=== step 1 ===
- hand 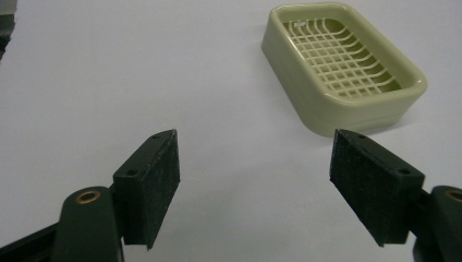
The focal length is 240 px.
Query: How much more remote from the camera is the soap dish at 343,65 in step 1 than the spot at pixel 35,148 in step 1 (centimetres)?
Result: 4.4 cm
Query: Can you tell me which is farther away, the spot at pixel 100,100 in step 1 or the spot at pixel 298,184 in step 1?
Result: the spot at pixel 100,100 in step 1
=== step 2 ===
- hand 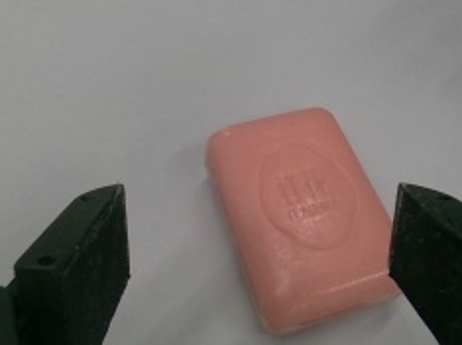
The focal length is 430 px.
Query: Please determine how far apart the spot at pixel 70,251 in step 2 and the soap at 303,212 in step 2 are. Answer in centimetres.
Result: 9.1 cm
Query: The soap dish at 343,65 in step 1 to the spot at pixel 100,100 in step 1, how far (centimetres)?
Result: 19.5 cm
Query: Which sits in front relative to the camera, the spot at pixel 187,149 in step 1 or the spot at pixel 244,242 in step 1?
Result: the spot at pixel 244,242 in step 1
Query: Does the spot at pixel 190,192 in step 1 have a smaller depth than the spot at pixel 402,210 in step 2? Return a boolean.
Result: false
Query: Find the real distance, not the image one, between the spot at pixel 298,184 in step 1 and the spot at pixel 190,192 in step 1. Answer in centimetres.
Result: 6.7 cm
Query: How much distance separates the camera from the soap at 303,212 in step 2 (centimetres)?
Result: 14.5 cm
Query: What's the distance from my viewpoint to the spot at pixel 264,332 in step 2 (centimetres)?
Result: 15.0 cm
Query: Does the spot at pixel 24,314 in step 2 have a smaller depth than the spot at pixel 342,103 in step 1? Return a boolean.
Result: true
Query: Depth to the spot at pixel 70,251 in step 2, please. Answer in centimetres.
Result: 7.0 cm
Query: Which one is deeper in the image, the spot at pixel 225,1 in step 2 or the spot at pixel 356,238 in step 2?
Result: the spot at pixel 225,1 in step 2
